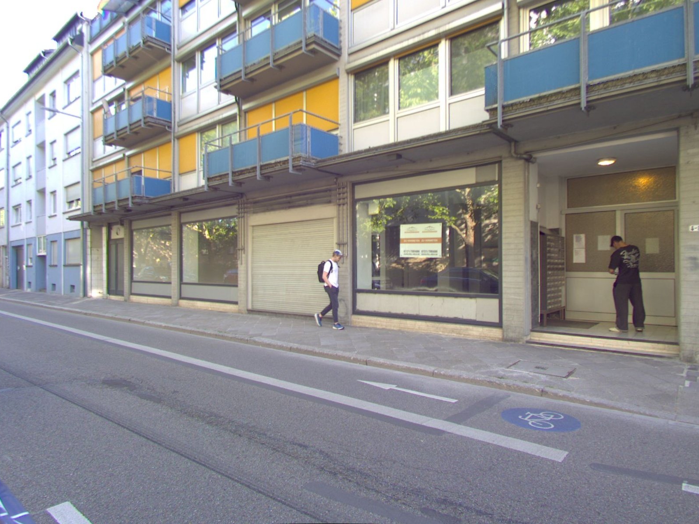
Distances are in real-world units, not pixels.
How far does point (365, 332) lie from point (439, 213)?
657cm

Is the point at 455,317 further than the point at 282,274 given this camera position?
No

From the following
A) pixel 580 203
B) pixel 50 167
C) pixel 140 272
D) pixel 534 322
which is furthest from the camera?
pixel 50 167

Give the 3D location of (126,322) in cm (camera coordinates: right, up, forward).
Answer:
(-671, -175, 1281)

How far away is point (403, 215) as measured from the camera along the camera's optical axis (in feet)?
54.1

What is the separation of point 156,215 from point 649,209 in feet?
50.4

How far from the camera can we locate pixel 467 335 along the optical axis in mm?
8634

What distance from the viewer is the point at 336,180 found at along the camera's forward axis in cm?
1064

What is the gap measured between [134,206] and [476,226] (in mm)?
12404

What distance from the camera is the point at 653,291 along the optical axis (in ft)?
28.9

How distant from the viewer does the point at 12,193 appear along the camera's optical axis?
29.9 meters

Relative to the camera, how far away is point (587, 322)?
9.31 m

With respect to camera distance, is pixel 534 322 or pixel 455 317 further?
pixel 455 317

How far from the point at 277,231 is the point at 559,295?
7.24 meters

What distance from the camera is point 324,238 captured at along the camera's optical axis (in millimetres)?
11056

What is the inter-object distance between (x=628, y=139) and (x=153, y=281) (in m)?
17.7

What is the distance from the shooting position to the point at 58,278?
23.4 m

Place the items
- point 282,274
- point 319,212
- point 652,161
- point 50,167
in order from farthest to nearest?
1. point 50,167
2. point 282,274
3. point 319,212
4. point 652,161

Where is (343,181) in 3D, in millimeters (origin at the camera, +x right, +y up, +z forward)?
(-154, 1880, 10521)

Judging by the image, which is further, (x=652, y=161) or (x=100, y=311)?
(x=100, y=311)

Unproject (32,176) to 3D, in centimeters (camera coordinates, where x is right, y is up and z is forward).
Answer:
(-2023, 529, 2685)

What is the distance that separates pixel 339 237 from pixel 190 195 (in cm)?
547

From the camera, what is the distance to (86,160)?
68.1 ft
